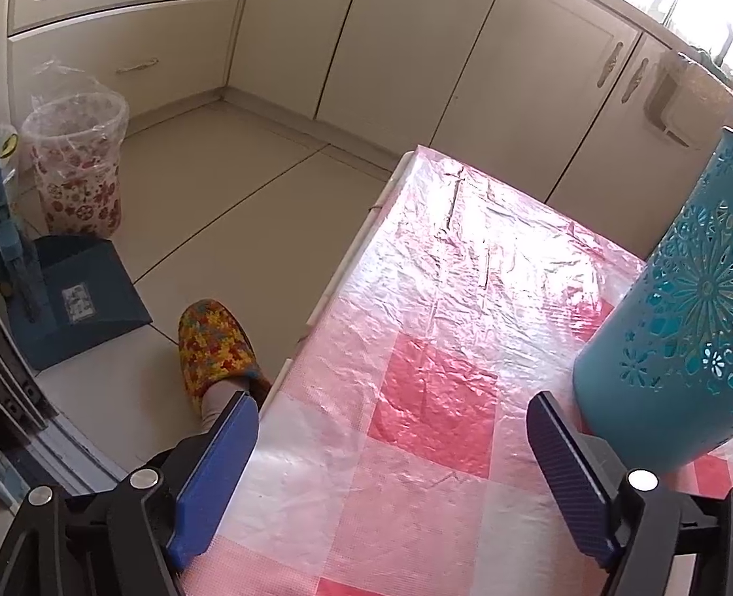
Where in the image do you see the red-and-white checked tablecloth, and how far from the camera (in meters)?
[432,407], 0.165 meters

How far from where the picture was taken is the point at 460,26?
851 millimetres

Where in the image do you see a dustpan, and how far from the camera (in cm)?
(79, 296), 59.1 cm

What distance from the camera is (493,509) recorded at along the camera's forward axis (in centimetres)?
13.9

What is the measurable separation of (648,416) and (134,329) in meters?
0.70

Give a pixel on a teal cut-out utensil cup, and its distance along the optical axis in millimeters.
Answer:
(726, 309), 110 millimeters

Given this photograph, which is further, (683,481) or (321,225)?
(321,225)

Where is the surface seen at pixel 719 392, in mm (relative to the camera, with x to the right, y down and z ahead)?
(148, 41, 117)

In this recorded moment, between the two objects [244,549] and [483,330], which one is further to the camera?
[483,330]

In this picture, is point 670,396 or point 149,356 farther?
point 149,356

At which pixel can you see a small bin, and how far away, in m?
(76, 159), 0.529 m

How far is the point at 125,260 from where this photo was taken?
700mm

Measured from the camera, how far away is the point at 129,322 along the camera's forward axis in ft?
1.96

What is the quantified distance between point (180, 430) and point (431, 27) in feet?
3.50

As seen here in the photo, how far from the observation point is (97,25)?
1.971 ft

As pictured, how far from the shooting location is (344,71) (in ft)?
3.44

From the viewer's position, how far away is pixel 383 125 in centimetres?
111.3

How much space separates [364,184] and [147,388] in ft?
2.70

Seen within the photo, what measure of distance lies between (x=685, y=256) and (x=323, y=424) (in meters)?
0.17

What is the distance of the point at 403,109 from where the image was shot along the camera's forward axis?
1059 millimetres

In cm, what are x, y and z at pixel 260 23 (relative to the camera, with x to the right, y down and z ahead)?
(-34.9, -85.8, 102.6)
